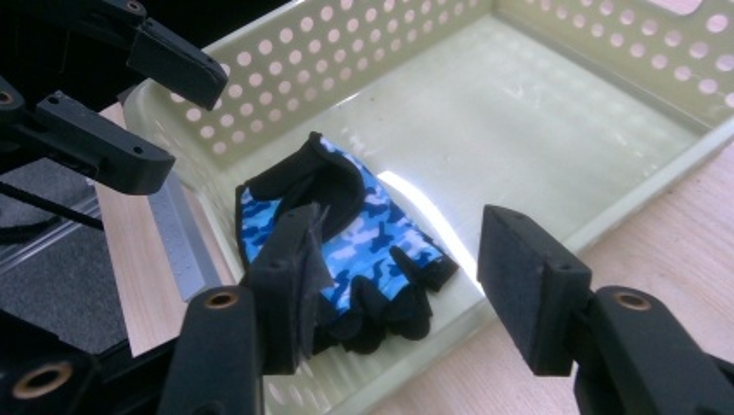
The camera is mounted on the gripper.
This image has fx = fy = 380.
does the spot at pixel <244, 109> exceed 300 millimetres in distance from the camera
Yes or no?

No

does the spot at pixel <534, 339> exceed 200 millimetres in distance from the camera
Yes or no?

No

does the spot at pixel <397, 350> exceed 410 millimetres in distance from the camera
Yes or no?

No

does the spot at pixel <78, 327> exceed 2200 millimetres in distance from the camera
Yes or no?

No

does the spot at pixel <205, 83> exceed 400 millimetres in distance from the camera
Yes or no?

No

does the spot at pixel <523, 396> exceed 300 millimetres in distance from the camera
Yes or no?

No

Camera distance of the spot at pixel <438, 137>? Report lengths in mm. Number only.

258

